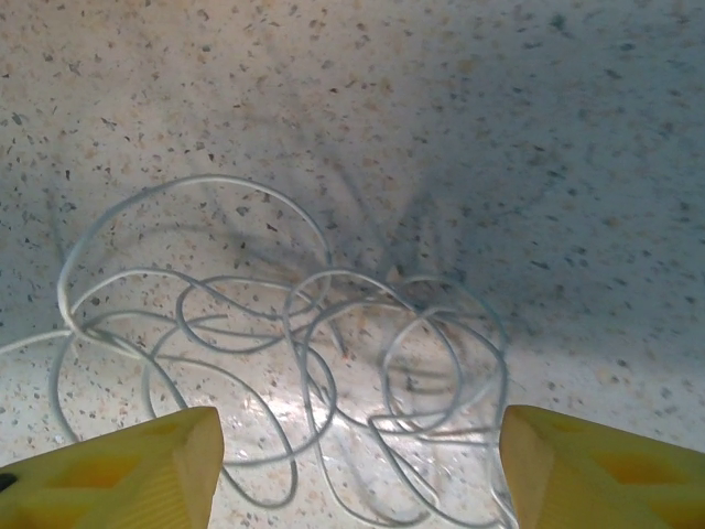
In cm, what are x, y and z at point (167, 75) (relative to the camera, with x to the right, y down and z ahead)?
(-6.4, -6.6, 14.6)

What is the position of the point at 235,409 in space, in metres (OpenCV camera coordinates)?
(-0.043, 0.051, 0.156)

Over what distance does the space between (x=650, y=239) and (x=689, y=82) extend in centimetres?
4.3

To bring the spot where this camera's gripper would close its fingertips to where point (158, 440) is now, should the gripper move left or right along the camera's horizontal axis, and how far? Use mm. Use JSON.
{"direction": "left", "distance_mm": 35}

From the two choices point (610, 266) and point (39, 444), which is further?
point (39, 444)

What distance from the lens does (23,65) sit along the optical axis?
0.517 ft

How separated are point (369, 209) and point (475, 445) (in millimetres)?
83

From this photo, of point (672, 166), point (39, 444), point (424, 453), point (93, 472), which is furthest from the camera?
point (39, 444)

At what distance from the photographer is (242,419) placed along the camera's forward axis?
0.511ft

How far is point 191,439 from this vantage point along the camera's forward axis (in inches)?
3.06

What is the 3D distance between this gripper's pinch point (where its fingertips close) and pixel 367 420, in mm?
55

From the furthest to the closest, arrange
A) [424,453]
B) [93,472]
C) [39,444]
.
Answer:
[39,444] > [424,453] > [93,472]

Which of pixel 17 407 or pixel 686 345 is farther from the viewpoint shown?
pixel 17 407

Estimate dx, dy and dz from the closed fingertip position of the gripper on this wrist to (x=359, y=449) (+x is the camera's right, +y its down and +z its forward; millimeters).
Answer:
(1, 27, 55)

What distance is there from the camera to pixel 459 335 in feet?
0.446

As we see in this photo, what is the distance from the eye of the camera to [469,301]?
0.439 feet

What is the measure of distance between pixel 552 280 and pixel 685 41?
0.072 metres

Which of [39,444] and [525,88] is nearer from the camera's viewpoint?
[525,88]

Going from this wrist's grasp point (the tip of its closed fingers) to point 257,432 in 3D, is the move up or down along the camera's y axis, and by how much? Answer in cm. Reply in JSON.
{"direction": "down", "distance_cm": 2.4}

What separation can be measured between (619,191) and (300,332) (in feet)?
0.350

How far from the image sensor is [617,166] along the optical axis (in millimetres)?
121

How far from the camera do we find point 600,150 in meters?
0.121

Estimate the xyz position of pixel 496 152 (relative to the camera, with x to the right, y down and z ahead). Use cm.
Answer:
(4.2, -3.4, 12.7)

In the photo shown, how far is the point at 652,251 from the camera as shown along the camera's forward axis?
12.2cm

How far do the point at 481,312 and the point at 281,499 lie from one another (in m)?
0.099

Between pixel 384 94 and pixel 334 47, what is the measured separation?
0.072ft

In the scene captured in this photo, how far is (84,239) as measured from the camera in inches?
6.20
